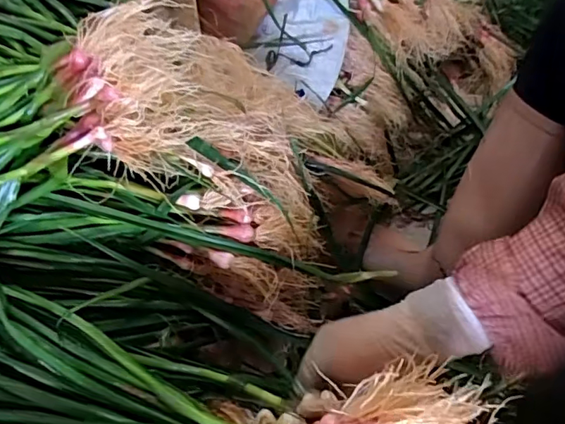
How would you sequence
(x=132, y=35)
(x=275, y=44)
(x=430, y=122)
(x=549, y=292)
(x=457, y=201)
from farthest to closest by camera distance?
(x=430, y=122) → (x=275, y=44) → (x=457, y=201) → (x=132, y=35) → (x=549, y=292)

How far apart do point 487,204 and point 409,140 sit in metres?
0.302

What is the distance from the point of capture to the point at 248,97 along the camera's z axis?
0.533 meters

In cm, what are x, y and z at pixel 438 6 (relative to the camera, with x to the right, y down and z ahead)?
(27.4, -36.0, 87.9)

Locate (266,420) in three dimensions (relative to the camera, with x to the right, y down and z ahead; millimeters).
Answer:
(-10, 146, 356)

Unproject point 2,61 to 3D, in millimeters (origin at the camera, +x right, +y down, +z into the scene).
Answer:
(-262, -141, 511)

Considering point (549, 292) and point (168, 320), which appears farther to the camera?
point (168, 320)

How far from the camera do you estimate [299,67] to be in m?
0.699

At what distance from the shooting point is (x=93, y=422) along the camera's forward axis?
37.4 centimetres

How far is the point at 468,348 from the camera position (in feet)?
1.293

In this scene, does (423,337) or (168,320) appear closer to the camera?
(423,337)

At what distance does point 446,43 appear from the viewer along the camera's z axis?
0.890m

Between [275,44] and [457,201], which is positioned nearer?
[457,201]

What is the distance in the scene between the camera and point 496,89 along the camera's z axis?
876 millimetres

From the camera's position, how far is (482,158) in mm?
551

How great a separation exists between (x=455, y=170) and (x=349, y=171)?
0.848 ft

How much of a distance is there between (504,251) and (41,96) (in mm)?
406

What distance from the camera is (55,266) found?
505 mm

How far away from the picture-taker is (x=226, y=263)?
1.633 feet

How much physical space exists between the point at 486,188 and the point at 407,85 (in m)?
0.281

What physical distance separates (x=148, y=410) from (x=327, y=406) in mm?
127

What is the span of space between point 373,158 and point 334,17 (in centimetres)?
20.1

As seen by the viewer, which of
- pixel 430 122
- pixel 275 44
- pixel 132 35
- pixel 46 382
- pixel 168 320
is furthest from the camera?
pixel 430 122
